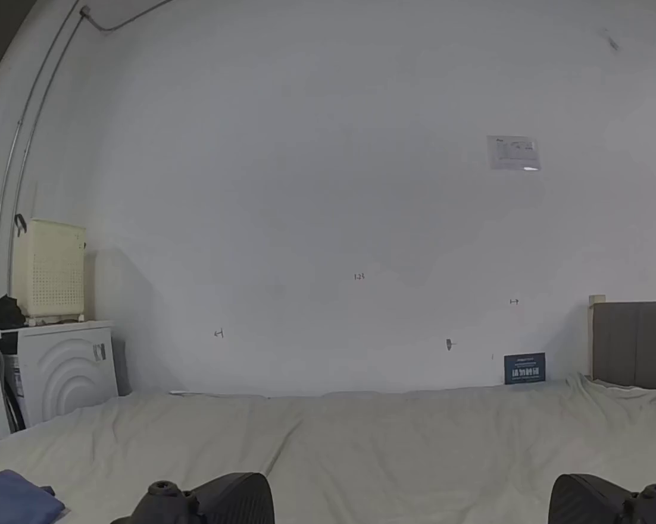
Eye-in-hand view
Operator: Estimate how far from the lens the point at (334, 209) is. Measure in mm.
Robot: The depth is 1397 mm.
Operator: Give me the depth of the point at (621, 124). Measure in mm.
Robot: Around 1139 mm.
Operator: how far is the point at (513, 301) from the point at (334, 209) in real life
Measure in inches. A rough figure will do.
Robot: Around 32 in, point to point.
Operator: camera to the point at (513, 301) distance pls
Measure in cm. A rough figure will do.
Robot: The camera is 117 cm from the point at (513, 301).
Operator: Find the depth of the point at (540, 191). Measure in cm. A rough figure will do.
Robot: About 120 cm.
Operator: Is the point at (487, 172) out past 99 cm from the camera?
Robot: Yes.
